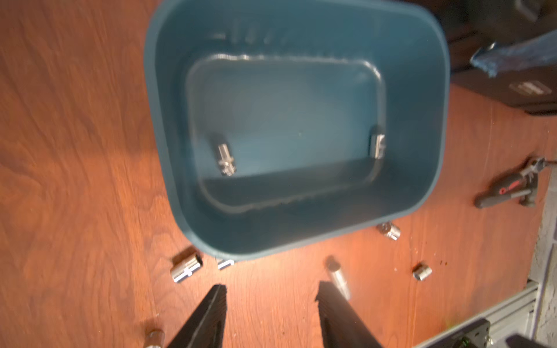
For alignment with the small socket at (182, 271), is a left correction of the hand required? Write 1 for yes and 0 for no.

1

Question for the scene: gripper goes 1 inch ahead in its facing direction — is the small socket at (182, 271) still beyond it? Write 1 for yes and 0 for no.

1

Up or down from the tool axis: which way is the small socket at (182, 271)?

down

